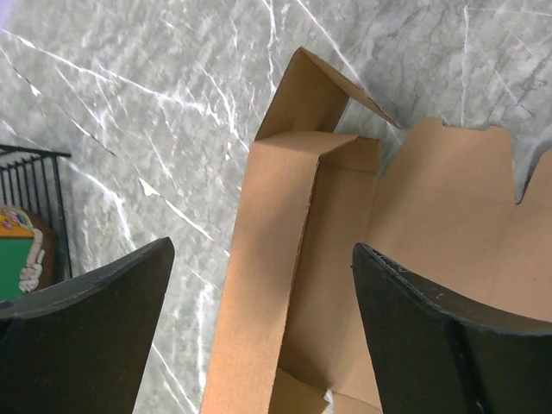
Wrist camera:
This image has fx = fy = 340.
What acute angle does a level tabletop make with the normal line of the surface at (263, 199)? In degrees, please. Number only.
85

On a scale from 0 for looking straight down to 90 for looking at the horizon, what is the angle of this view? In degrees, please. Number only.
20

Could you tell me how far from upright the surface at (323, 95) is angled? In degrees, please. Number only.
8

